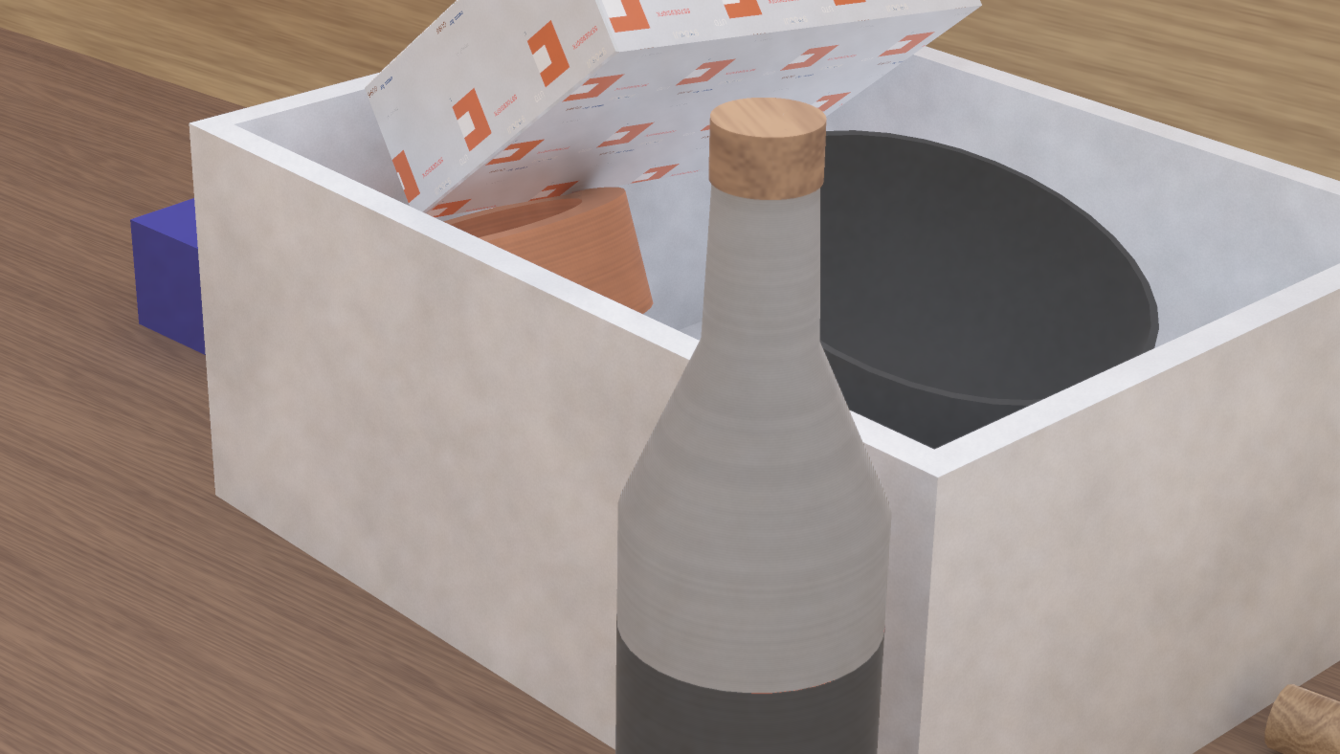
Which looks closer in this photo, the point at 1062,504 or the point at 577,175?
the point at 1062,504

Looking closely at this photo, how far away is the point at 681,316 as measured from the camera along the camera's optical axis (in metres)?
1.238

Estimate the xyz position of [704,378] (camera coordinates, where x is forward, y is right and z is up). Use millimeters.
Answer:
(670, 9, 0)

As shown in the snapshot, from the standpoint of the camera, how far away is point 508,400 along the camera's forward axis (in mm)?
904

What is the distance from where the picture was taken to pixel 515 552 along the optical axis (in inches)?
36.59

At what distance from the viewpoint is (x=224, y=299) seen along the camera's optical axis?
1.032m

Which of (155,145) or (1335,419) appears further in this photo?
(155,145)

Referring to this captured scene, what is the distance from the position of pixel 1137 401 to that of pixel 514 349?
0.221 m

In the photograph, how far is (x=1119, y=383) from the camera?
0.811 metres

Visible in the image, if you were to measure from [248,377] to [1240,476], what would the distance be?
40.6 centimetres

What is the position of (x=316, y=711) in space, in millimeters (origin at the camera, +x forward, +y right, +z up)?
(938, -132, -124)

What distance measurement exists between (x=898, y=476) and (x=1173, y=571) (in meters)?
0.152

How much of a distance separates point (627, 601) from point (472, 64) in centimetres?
33.6

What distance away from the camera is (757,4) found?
0.955 m

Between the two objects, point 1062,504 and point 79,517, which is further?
point 79,517

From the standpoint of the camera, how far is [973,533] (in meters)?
0.775

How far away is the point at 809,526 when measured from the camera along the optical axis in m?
0.667

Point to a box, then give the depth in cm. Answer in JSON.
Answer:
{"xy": [616, 86], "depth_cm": 94.5}
